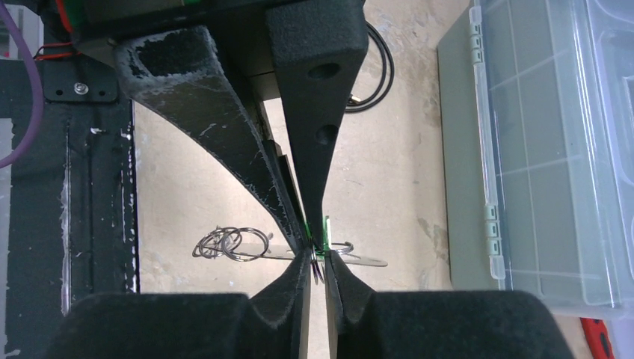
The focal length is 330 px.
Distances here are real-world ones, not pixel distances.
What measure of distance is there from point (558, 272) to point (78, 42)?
0.391 m

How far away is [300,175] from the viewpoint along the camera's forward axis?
121 mm

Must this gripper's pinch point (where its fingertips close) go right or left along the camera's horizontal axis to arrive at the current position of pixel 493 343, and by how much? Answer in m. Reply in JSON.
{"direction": "right", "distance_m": 0.018}

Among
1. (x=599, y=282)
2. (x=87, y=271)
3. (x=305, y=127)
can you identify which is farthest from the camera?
(x=87, y=271)

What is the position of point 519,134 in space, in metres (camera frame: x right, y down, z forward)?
(0.223, -0.056, 0.366)

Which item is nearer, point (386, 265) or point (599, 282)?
point (599, 282)

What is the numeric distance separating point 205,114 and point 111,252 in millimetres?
344

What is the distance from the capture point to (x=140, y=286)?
35.4 cm

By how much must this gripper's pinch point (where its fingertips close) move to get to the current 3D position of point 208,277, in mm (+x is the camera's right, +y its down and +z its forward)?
(-132, 83, 228)

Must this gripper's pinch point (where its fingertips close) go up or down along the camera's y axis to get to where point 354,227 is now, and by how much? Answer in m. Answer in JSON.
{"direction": "down", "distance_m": 0.033}

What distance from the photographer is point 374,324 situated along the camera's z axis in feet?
0.104

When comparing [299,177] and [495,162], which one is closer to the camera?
[299,177]

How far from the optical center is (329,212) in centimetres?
43.5

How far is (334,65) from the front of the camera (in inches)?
3.02

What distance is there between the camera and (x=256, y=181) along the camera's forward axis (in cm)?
11.6

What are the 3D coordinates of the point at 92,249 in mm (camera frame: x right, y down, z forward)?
(-246, 70, 343)

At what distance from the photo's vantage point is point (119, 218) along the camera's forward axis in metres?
0.358

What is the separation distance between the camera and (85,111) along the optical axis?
364mm

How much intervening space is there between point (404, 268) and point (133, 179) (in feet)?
1.188

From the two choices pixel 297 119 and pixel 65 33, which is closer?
pixel 297 119

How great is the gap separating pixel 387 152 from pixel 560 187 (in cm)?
21.8

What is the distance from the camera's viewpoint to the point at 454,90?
0.476 metres

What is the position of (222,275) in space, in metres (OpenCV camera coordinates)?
(-0.118, 0.108, 0.381)

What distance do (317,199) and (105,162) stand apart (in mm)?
336

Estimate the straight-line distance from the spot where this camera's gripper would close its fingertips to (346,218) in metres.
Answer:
0.295

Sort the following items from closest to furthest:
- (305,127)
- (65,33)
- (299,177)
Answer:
(305,127), (299,177), (65,33)

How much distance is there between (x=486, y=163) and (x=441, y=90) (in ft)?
0.574
